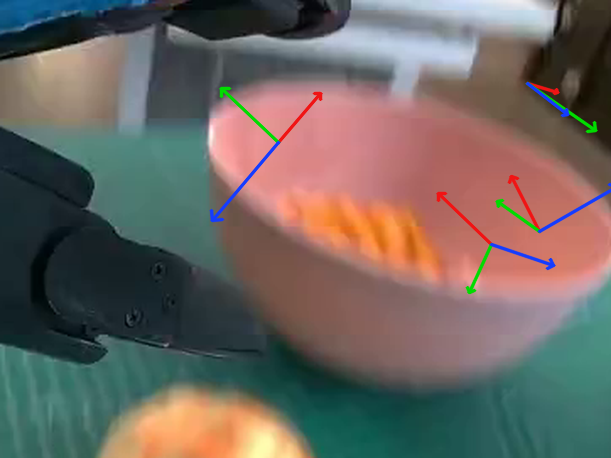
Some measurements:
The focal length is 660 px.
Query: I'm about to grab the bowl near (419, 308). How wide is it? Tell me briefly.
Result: The width of the bowl near (419, 308) is 15.9 centimeters.
